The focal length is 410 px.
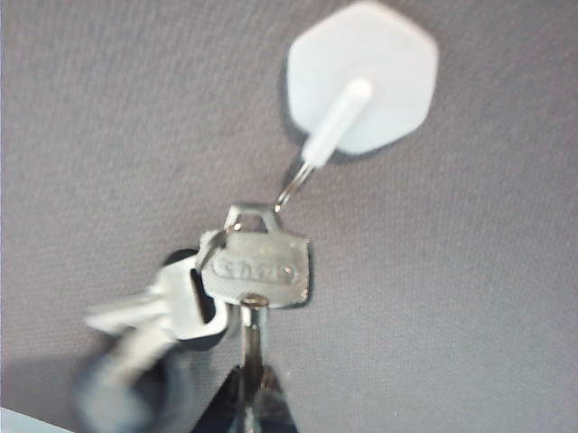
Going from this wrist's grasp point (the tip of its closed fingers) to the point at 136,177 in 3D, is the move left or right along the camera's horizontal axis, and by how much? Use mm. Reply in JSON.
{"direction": "left", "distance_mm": 34}

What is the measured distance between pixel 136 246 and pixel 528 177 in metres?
0.111

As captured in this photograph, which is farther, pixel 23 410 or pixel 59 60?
pixel 23 410

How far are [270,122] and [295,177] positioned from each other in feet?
0.053

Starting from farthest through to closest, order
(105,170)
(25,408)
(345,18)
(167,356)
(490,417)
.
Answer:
(25,408) > (490,417) > (167,356) > (105,170) > (345,18)

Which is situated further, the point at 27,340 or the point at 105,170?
the point at 27,340

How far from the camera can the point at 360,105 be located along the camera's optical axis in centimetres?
8.8

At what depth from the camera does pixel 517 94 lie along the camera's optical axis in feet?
0.283

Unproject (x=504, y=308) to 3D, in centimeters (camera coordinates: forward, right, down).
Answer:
(12.5, 6.4, 2.8)

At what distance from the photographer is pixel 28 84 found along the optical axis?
3.90 inches

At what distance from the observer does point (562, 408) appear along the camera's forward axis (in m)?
0.154

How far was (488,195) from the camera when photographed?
0.103 m

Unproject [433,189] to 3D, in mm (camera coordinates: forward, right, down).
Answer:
(103, 35, -6)

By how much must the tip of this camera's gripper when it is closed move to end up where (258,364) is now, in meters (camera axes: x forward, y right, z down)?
(-0.004, 0.001, -0.004)

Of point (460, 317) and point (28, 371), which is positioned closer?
point (460, 317)

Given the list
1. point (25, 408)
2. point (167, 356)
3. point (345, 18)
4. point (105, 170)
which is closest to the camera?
point (345, 18)

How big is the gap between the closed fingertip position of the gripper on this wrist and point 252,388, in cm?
0.7

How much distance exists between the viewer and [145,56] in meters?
0.092

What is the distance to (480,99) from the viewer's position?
0.289ft

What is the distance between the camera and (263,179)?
0.108m

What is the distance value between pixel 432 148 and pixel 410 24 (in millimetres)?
28

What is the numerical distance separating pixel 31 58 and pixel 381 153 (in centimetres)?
8.5

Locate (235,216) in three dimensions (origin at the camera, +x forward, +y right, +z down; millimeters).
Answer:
(102, -15, 0)

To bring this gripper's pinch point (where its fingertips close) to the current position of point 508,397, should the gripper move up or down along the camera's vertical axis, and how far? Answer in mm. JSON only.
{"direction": "down", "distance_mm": 31}

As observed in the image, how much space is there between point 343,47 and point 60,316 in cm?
13.9

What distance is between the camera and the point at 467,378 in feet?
0.489

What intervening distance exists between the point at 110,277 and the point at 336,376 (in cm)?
9.0
